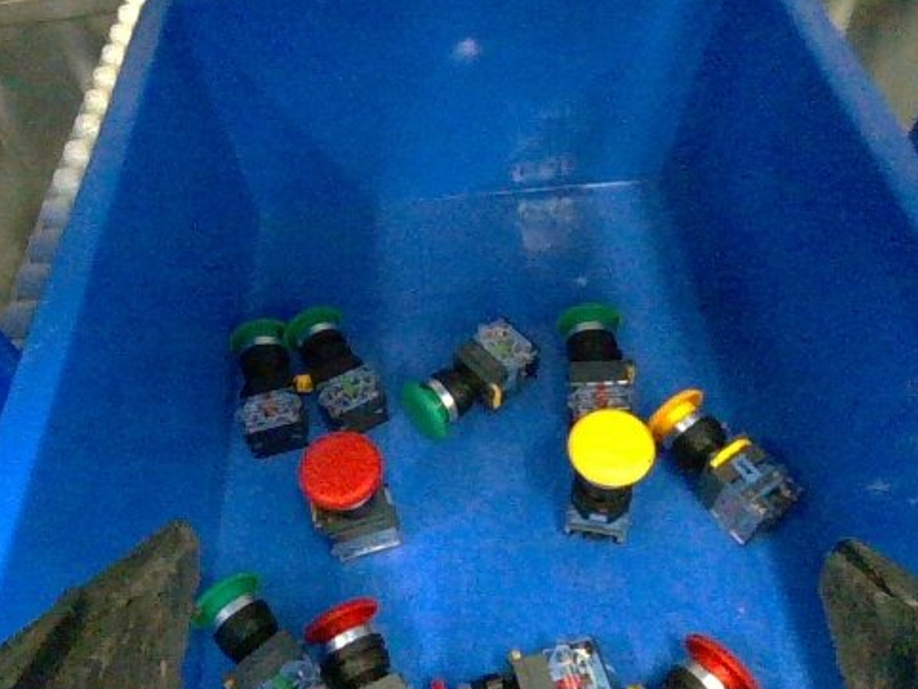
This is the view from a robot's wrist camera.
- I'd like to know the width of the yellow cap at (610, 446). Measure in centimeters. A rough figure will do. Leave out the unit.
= 4
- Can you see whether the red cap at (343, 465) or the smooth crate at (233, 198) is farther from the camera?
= smooth crate
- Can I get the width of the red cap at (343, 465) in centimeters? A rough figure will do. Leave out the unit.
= 4
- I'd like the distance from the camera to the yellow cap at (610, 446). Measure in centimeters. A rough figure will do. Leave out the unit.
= 36
